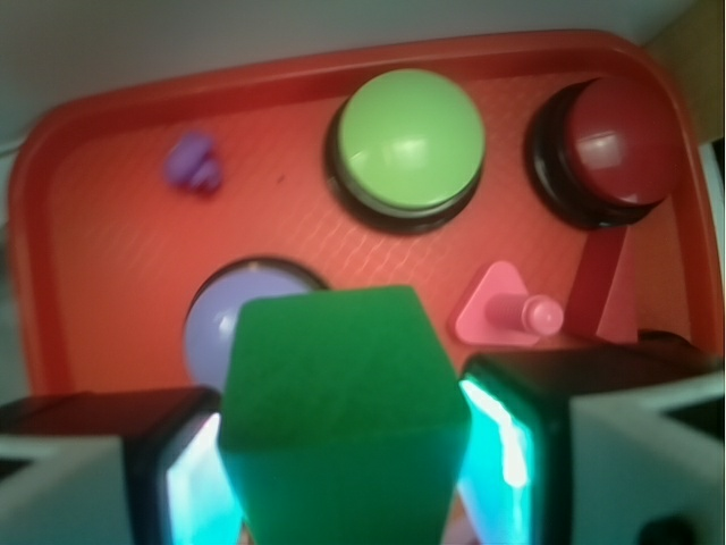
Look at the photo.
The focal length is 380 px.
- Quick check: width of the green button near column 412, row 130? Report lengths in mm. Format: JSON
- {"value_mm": 72}
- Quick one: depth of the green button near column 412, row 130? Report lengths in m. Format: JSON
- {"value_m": 0.18}
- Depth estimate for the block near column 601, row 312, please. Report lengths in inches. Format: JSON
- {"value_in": 7}
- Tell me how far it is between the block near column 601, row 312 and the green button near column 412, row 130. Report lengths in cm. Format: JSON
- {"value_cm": 13}
